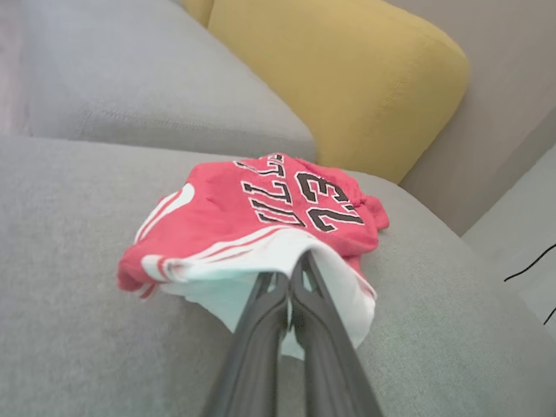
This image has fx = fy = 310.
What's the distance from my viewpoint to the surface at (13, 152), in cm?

Roughly 27.7 cm from the viewpoint.

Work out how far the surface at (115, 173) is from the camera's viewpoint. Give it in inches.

11.9 in.

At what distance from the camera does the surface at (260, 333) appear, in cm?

Roughly 6.9 cm.

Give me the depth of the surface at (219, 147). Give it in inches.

It's about 23.7 in away.

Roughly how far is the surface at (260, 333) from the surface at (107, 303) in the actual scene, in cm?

I get 16.6 cm.

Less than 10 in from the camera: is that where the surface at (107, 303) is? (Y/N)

Y

